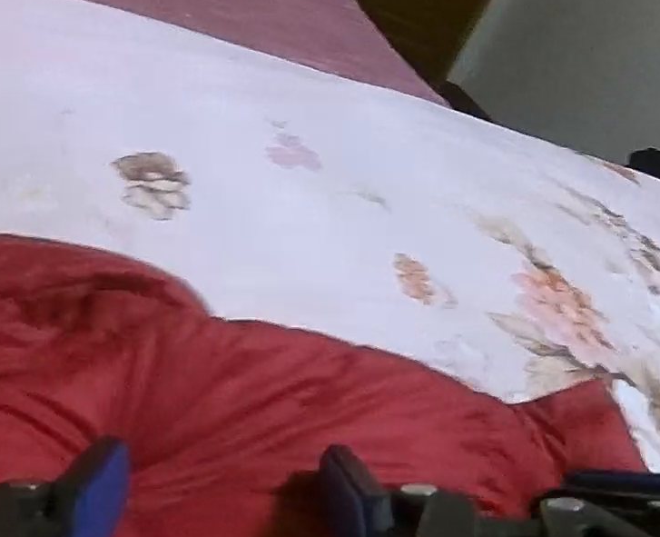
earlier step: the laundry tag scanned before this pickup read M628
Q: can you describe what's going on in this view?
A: a shiny, rumpled red fabric item lies on a white cloth printed with flowers. parts of a gripper with dark and blue pieces show along the bottom edge. behind the white cloth there's a dusty pink surface, a dark brown area and a plain grey area.
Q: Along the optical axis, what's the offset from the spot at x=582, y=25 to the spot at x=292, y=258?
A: Approx. -265.8 centimeters
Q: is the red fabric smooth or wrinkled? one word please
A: wrinkled
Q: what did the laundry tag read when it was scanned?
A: it read M628
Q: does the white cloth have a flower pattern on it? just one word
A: yes
